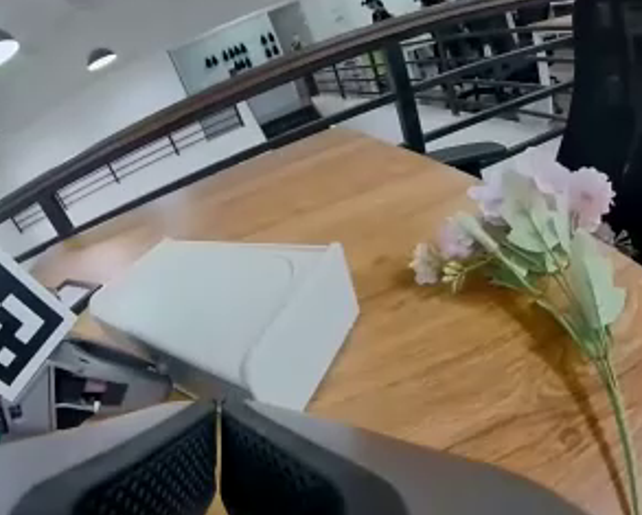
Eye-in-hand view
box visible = Yes.
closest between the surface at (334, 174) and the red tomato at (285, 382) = Can't see any red tomato.
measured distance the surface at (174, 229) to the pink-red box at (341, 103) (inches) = No pink-red box in view.
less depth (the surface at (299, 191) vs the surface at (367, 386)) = surface at (367, 386)
